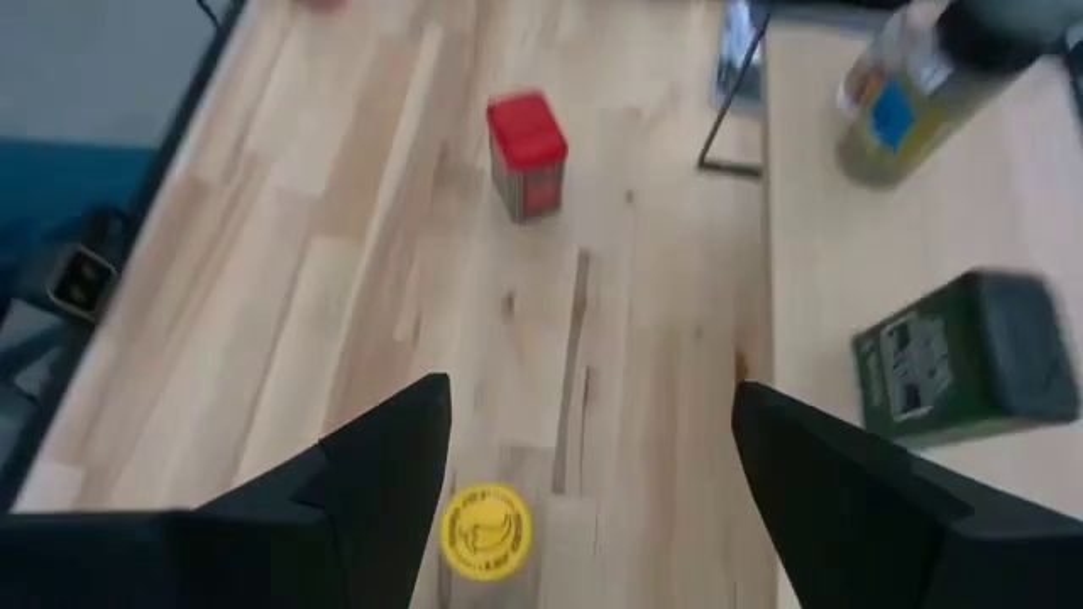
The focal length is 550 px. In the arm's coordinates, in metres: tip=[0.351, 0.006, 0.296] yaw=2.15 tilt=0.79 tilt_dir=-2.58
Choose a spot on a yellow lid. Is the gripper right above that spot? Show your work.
Yellow lid: at (486, 532)
Going straight down, the gripper lands at: (552, 513)
Error right in the picture ≈ -0.036 m
Error up in the picture ≈ -0.016 m
Picture right, in the arm's axes = (cos(yaw), sin(yaw)) = (cos(2.15), sin(2.15)) = (-0.547, 0.837)
Picture up, in the arm's axes = (-sin(yaw), cos(yaw)) = (-0.837, -0.547)
Move = error right × picture right + error up × picture up = -0.036 × (-0.547, 0.837) + (-0.016) × (-0.837, -0.547) = (0.033, -0.021) m
Goal = tip + move = (0.351, 0.006) + (0.033, -0.021) = (0.384, -0.015) m
Distance to move = √(0.033² + (-0.021)²) = 0.039 m
Lined up (within 0.02 m)? 0.039 ≥ 0.02, so no
